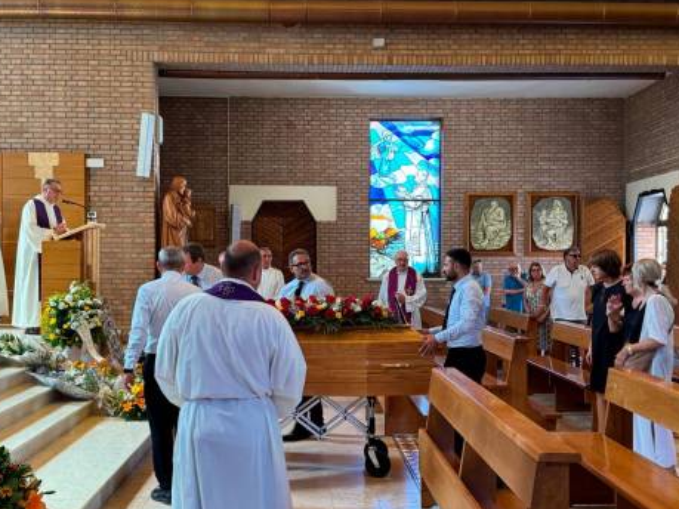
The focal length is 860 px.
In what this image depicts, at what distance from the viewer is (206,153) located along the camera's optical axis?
1692cm

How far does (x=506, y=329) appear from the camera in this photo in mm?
13973

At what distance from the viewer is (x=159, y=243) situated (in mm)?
13369

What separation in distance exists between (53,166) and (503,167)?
886cm

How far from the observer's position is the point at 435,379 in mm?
5483

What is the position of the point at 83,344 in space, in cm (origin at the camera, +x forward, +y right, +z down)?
(1006, -302, 106)

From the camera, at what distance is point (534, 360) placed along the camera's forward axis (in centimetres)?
1025

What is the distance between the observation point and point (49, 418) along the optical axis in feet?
26.1

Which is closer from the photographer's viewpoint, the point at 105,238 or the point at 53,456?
the point at 53,456

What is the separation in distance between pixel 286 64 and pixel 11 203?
463 centimetres

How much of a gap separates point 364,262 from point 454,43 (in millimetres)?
5520

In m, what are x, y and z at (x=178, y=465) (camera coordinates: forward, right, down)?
(4.13, -0.78, 1.02)

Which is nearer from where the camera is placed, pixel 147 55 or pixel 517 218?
pixel 147 55

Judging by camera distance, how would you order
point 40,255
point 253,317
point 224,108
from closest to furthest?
point 253,317 → point 40,255 → point 224,108

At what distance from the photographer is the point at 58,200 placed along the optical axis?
463 inches

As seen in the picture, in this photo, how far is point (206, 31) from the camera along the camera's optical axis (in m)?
12.9

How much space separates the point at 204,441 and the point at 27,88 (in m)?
10.1

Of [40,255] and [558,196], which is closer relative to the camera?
[40,255]

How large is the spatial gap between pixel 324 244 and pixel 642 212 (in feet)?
20.0

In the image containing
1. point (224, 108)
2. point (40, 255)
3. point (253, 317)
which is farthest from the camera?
point (224, 108)

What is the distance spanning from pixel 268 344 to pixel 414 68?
1025 cm

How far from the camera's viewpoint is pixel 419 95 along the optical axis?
1711cm

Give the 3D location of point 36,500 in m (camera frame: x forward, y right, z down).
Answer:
(4.73, -1.69, 1.37)
